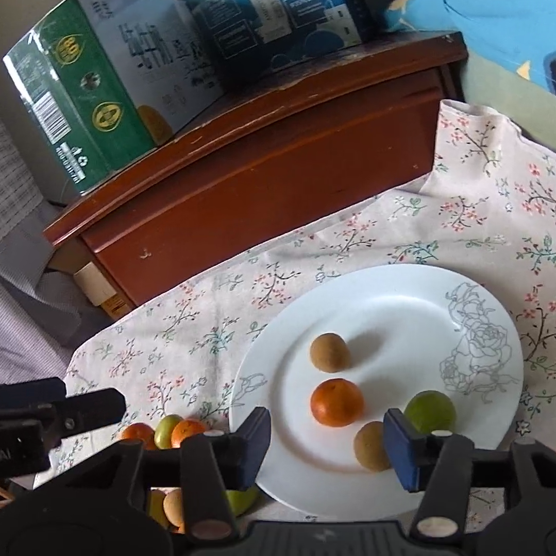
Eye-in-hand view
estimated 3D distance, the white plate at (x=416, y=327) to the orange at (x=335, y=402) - 9 centimeters.
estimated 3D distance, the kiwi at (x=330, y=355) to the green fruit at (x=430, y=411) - 9 centimeters.
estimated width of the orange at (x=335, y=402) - 3 centimeters.
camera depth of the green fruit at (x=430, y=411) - 19 centimeters.
